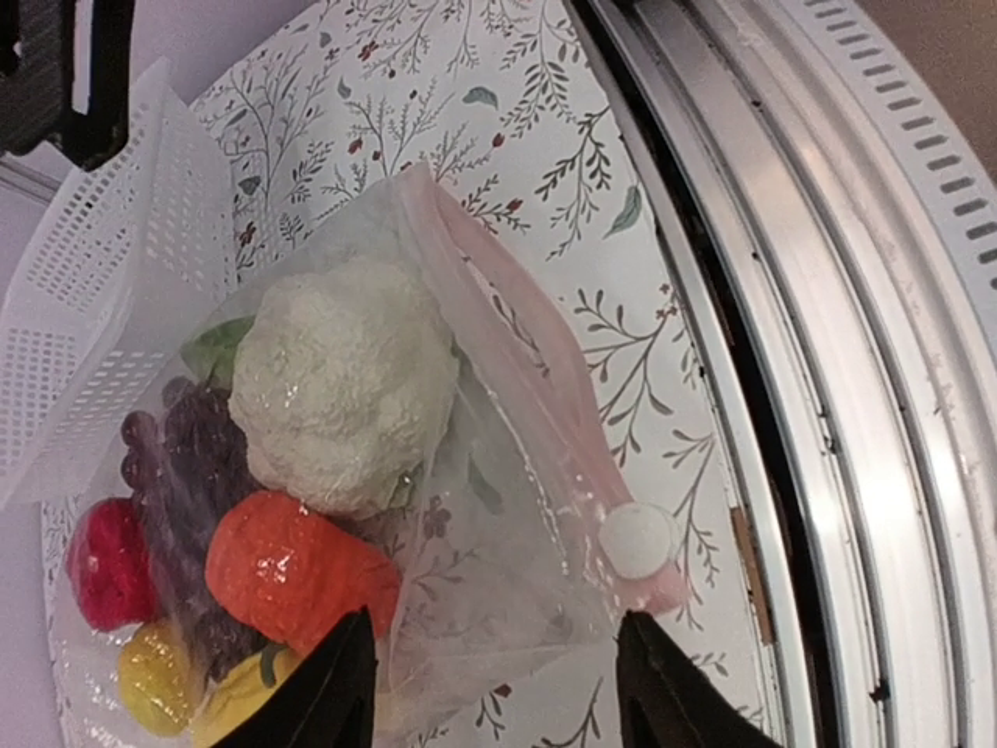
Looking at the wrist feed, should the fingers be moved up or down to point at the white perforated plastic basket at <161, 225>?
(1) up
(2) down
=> (1)
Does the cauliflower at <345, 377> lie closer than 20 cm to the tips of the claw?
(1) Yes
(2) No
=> (1)
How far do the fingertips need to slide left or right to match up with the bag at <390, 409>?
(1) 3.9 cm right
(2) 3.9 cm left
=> (2)
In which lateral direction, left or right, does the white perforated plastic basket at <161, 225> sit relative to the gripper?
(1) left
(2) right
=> (1)
